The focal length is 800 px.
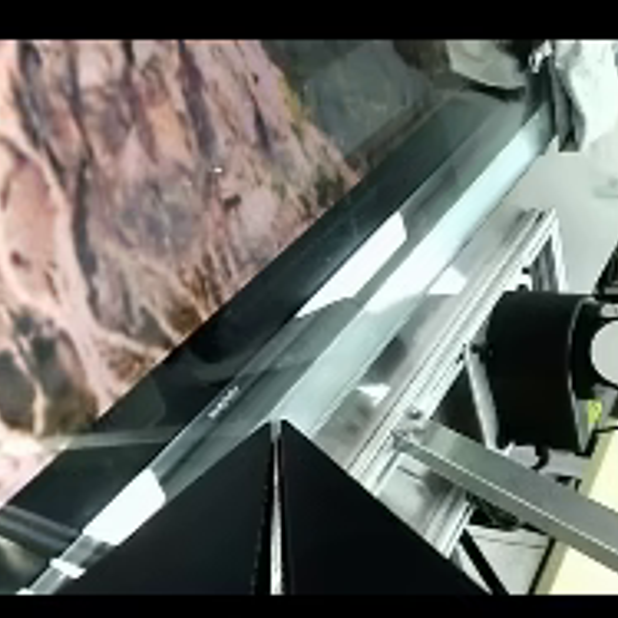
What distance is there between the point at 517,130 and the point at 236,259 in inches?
16.61

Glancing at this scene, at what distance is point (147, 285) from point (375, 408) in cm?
23.7

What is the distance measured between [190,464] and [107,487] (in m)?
0.056

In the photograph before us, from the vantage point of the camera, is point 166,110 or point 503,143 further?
point 503,143

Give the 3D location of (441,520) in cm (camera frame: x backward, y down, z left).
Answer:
(-67.0, 17.9, -11.1)

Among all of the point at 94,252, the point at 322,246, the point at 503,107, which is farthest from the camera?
the point at 503,107

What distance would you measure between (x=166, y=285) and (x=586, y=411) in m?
0.432

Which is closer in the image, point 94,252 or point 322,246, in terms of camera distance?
point 94,252

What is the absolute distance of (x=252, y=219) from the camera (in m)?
0.471

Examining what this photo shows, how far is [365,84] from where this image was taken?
0.560 m

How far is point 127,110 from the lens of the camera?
384mm

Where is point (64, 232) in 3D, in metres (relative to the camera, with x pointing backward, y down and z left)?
(-0.360, -0.035, 0.112)

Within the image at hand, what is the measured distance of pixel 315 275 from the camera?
53.3 centimetres

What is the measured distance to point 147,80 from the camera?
1.289 ft

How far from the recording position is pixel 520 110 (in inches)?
30.53

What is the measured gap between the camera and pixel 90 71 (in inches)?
14.24

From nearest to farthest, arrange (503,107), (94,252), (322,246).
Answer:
(94,252) → (322,246) → (503,107)

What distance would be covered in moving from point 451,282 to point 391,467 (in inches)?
7.20

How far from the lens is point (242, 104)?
1.495ft

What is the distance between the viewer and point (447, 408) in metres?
0.648

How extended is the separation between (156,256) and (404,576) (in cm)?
32.0

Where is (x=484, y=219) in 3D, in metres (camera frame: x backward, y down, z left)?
(-0.717, -0.079, -0.156)

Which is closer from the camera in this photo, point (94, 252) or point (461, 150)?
point (94, 252)
